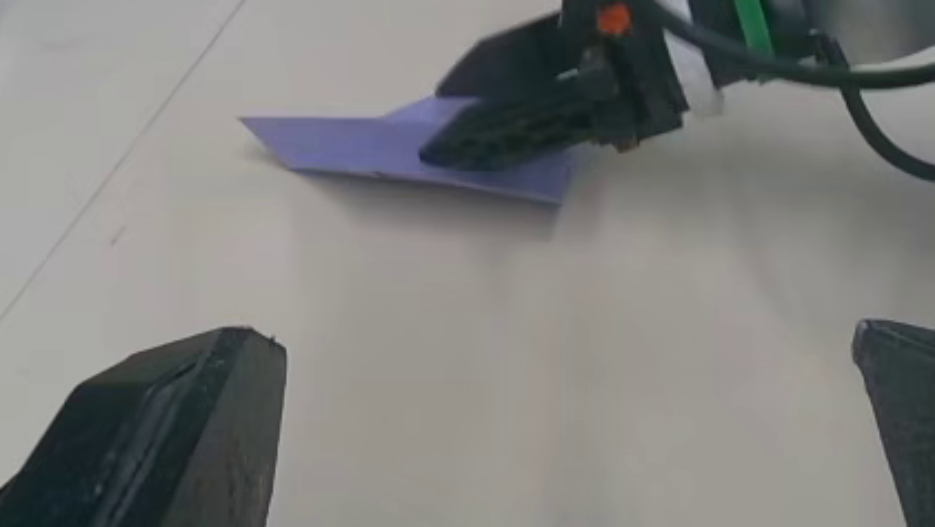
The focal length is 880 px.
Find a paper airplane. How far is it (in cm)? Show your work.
Pixel: (363, 145)
Opposite edges: (404, 181), (414, 102)
Size in the image = sqrt((414 - 404)^2 + (181 - 102)^2) = 80 px
True size: about 3.3 cm
Depth = focal length * true size / size in the image = 880 * 3.3 / 80 = 36.3 cm
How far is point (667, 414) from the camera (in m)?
0.281
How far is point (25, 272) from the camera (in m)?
0.333
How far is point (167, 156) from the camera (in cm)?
38.4
